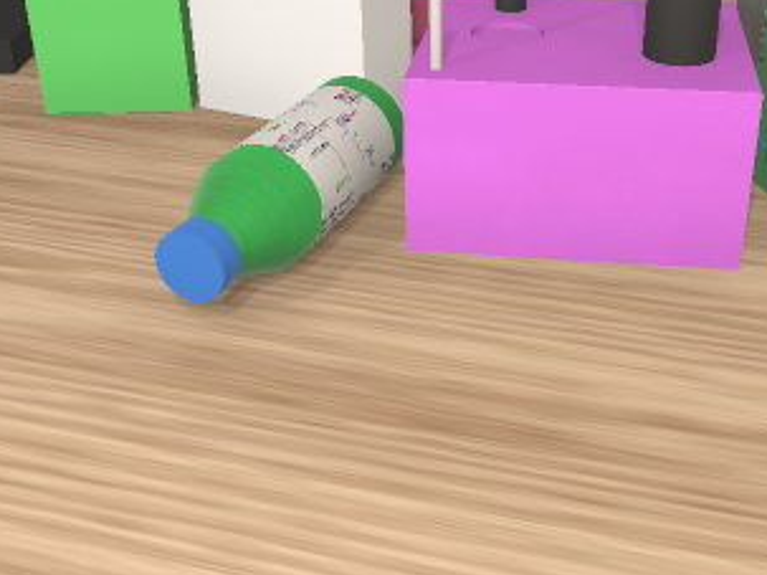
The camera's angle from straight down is 60°.
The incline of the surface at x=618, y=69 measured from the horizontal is 0°.
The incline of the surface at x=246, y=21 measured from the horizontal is 90°.
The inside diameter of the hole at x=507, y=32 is 3 cm.
